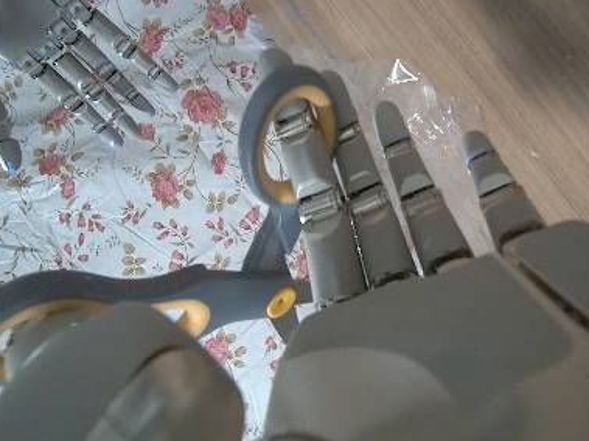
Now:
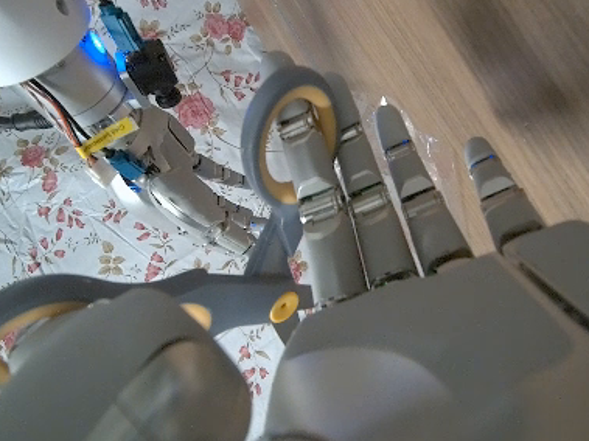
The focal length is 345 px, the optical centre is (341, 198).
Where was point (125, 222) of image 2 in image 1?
[143, 223]
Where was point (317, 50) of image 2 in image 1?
[323, 25]
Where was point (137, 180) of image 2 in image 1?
moved
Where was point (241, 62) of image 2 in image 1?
[246, 52]
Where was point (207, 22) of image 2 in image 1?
[209, 14]
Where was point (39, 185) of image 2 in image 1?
[58, 192]
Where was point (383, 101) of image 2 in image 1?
[396, 67]
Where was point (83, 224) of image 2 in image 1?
[103, 227]
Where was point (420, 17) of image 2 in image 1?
out of view
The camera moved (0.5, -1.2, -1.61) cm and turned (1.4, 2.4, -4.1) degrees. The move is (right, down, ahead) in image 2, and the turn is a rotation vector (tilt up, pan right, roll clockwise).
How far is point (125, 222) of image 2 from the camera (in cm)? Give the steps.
In image 1: (143, 223)
Lens distortion: small
With the camera's turn undone = (143, 223) rotated by (-1.4, -2.4, 4.1) degrees = (121, 217)
Disparity in y = 217 - 222 = -5 px, too small to triangulate
Depth ~ 71.6 cm
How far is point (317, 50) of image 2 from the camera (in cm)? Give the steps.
In image 1: (323, 25)
Lens distortion: small, but non-square pixels can throw off triangulation
Depth ~ 43.4 cm
